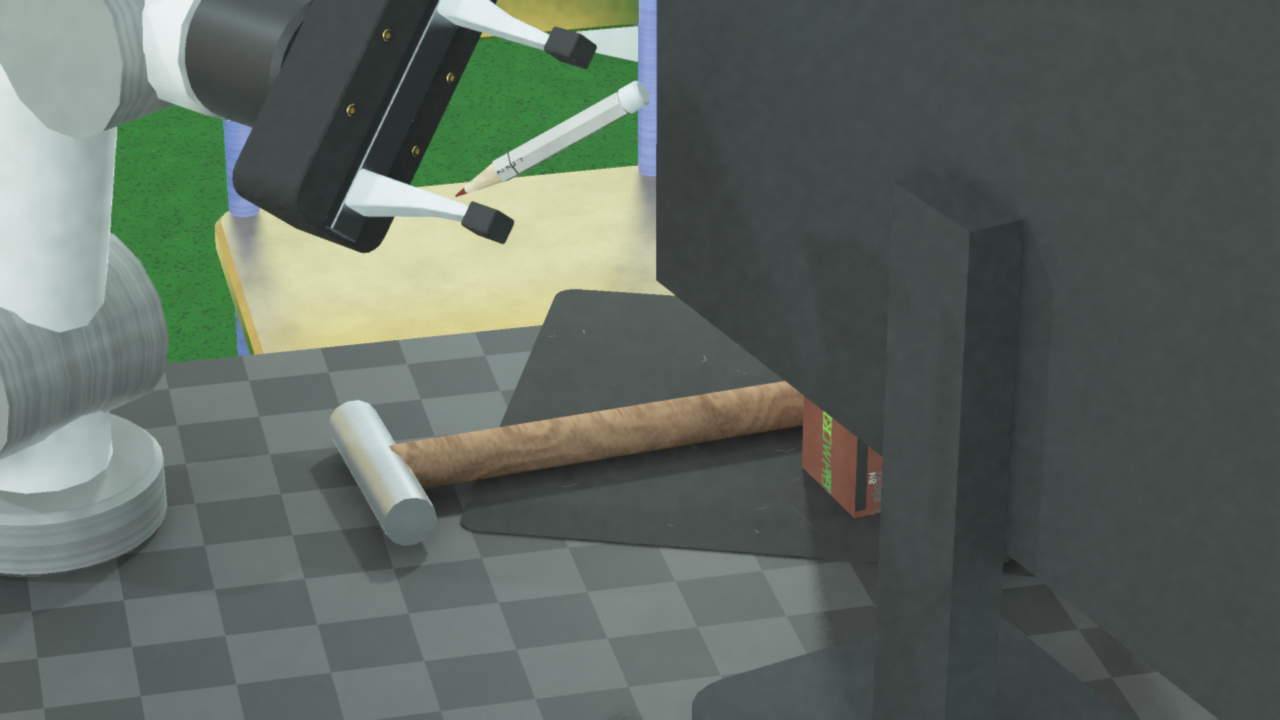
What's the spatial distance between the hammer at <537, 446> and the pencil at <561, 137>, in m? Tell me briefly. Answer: roughly 0.40 metres
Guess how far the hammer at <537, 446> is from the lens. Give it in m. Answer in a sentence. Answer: It's about 1.62 metres away.
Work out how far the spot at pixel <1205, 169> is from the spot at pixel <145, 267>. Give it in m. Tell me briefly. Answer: Around 2.83 metres.
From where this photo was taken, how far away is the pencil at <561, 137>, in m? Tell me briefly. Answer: Somewhere near 1.24 metres.
